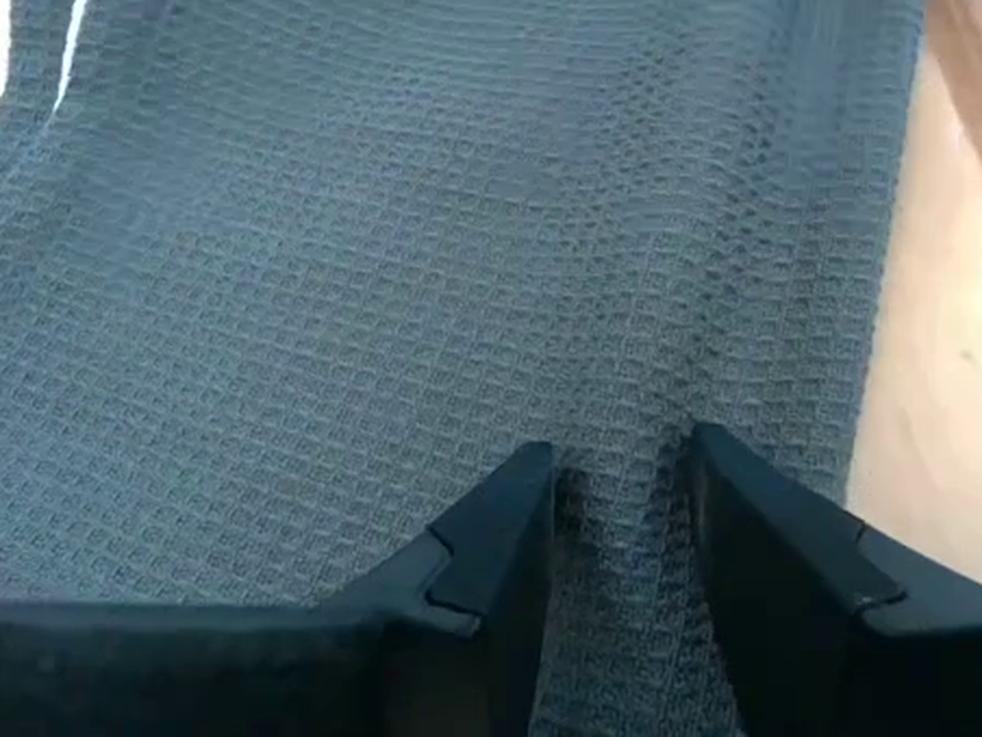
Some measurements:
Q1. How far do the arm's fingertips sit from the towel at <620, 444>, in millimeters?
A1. Approximately 5 mm.

